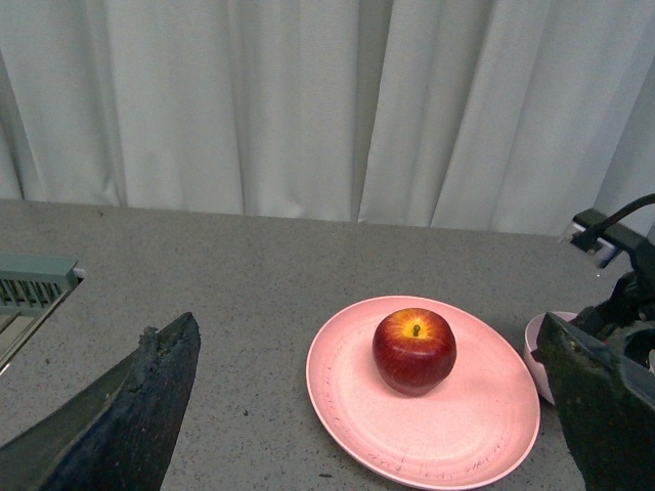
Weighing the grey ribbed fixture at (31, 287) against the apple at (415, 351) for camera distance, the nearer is the apple.
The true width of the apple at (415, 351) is 8 centimetres.
